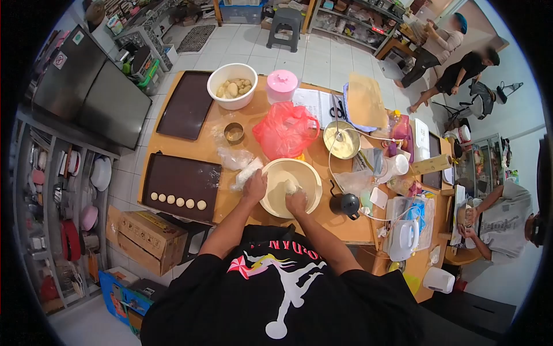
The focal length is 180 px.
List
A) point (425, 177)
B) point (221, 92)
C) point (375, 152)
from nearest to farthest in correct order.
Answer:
point (375, 152)
point (221, 92)
point (425, 177)

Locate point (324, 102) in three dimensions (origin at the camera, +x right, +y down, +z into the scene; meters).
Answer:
(0.209, -0.368, 0.777)

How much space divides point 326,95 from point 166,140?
2.634 feet

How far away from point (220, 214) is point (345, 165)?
1.904ft

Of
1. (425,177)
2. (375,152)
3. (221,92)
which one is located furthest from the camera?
(425,177)

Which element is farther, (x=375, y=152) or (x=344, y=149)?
(x=344, y=149)

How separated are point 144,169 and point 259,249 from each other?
67.0cm

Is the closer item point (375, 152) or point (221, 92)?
point (375, 152)

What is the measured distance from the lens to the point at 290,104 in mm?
673

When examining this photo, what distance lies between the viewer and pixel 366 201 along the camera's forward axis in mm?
727

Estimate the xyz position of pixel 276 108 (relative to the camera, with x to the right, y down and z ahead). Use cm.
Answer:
(-1.5, -27.4, 64.4)

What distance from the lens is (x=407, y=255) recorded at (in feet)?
1.89

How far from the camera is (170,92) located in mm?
673

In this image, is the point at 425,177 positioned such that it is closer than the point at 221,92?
No

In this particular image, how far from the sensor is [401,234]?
60.6 cm

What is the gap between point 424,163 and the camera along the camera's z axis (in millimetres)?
626

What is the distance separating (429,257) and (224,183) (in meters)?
1.29

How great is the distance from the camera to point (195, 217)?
65.0 centimetres

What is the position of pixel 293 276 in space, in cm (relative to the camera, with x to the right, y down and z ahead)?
(2.4, 18.1, 29.6)

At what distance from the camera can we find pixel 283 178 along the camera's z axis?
0.70m

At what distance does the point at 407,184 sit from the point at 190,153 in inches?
38.17

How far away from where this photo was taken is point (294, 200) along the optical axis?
617 millimetres

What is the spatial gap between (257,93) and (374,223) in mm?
801
